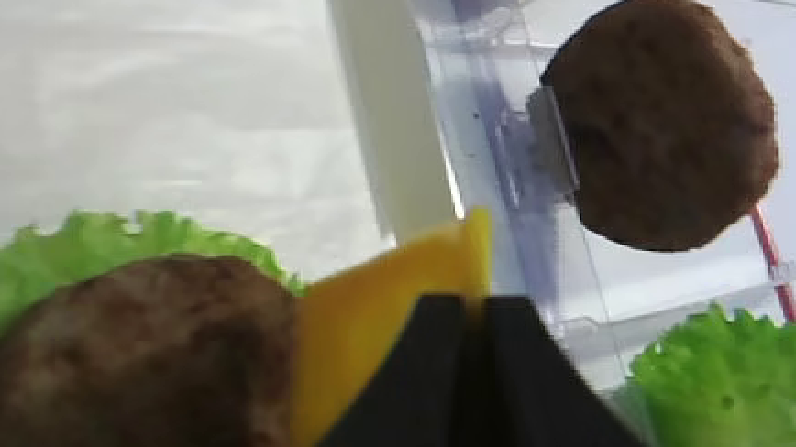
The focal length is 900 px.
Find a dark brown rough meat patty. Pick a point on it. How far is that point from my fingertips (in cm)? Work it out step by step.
Where the fingertips would meet: at (475, 358), depth ≈ 12.1 cm
Dark brown rough meat patty: at (668, 112), depth ≈ 30.5 cm
Forward = object depth - fingertip depth = 30.5 - 12.1 = 18.4 cm
Right of the fingertips ≈ 6.7 cm
Down from the fingertips ≈ -4.1 cm
Total distance = sqrt(forward^2 + right^2 + down^2) = sqrt(18.4^2 + 6.7^2 + (-4.1)^2) = 20.0 cm
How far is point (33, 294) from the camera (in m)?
0.188
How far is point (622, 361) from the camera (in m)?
0.322
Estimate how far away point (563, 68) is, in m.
0.330
